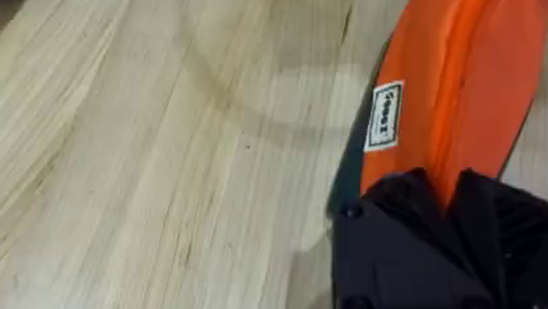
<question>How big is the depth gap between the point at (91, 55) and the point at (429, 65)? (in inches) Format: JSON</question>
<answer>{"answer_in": 3.8}</answer>
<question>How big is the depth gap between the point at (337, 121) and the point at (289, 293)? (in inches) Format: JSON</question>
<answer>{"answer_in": 1.6}</answer>
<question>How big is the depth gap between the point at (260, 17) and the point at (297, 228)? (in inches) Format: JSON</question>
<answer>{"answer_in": 2.2}</answer>
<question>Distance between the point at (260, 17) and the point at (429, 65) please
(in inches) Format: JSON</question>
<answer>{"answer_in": 5.7}</answer>
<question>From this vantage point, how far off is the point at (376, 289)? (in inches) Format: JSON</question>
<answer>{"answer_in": 4.4}</answer>
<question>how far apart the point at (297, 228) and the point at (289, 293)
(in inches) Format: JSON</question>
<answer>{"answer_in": 1.3}</answer>
